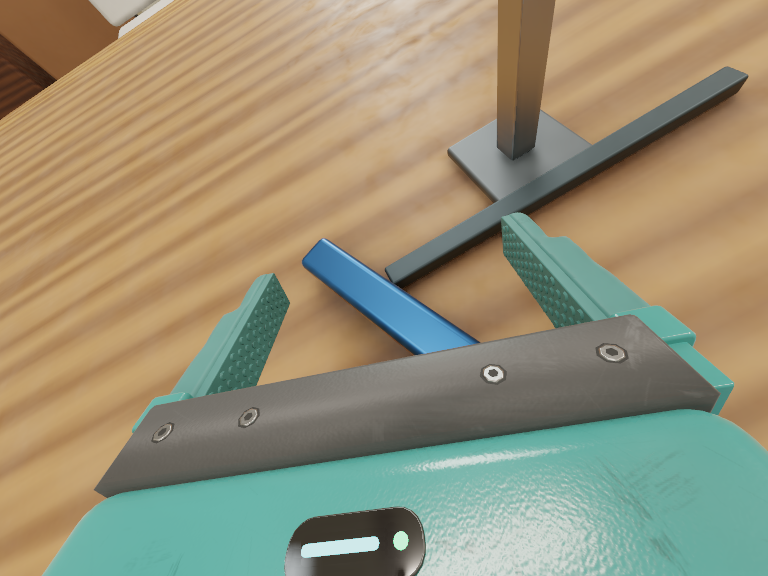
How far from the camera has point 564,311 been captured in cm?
9.3

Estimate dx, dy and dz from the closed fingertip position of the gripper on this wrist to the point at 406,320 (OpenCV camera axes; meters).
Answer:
(0.011, 0.030, 0.015)

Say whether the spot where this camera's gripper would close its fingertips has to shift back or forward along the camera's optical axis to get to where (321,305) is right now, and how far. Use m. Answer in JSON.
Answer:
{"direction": "forward", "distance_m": 0.066}

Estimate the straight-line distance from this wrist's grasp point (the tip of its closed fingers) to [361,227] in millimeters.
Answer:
93

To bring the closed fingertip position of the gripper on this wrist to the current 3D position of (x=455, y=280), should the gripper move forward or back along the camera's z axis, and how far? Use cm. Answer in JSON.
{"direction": "forward", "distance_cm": 4.2}

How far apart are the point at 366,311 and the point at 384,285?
19 mm

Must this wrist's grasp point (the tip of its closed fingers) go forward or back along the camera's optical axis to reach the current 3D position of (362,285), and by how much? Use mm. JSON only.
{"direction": "forward", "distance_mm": 34}

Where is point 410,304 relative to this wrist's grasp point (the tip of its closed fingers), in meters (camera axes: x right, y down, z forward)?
(0.013, 0.021, 0.019)

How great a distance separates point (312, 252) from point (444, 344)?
109 millimetres

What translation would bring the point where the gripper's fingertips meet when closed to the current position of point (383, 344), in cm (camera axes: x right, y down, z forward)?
(-0.2, 4.7, 3.9)

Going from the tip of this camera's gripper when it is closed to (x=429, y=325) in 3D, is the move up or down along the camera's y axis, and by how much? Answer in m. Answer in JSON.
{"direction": "down", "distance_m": 0.032}

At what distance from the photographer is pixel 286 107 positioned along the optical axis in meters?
0.345

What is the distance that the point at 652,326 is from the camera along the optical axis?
0.070 metres

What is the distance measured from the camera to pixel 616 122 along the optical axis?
0.207 metres

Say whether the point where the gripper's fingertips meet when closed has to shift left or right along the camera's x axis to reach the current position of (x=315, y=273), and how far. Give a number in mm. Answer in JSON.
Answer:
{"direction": "left", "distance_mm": 46}

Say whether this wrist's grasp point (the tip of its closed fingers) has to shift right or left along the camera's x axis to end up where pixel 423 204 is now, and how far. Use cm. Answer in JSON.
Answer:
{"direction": "right", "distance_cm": 2.8}

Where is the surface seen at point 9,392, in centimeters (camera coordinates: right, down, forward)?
(-34.6, 9.6, 28.5)

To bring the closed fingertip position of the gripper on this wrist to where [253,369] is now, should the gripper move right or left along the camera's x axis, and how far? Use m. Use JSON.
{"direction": "left", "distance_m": 0.052}

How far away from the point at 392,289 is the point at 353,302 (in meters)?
0.025

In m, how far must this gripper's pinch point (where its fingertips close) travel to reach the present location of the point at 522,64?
0.121
